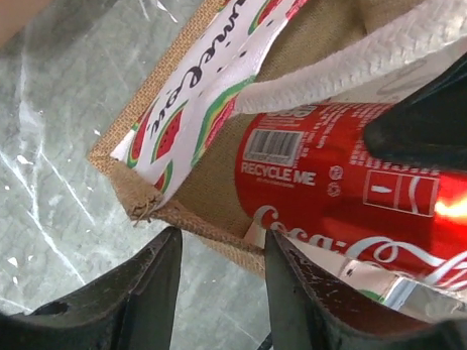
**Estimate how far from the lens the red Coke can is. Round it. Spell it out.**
eleven centimetres

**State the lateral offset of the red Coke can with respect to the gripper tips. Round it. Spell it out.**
right: six centimetres

